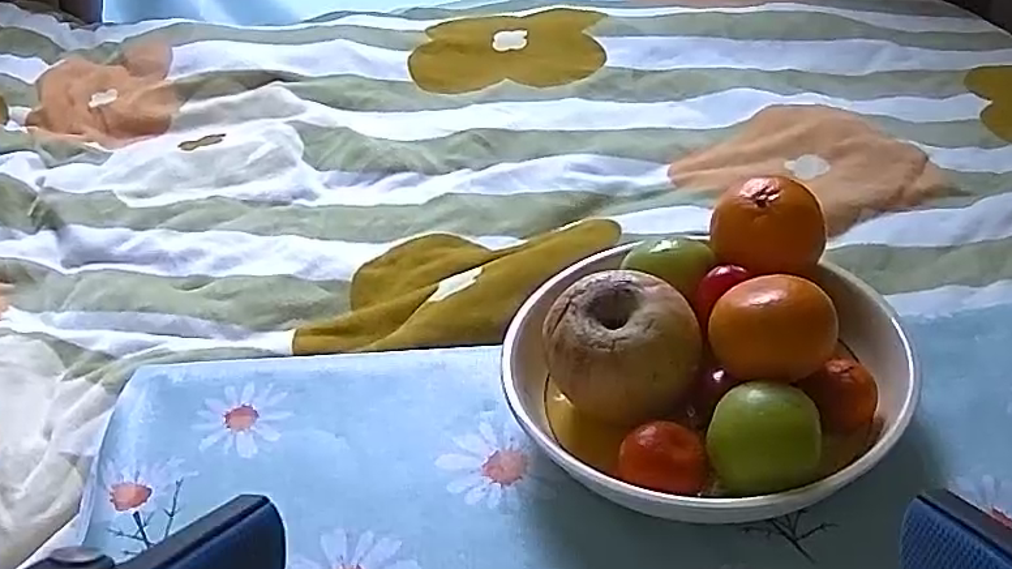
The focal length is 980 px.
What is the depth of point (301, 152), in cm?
109.6
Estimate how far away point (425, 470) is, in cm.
45.2
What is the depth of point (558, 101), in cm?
117.6
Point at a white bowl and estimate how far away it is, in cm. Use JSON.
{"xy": [870, 328], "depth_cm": 49.0}
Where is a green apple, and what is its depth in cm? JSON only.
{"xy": [762, 428], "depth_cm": 40.0}
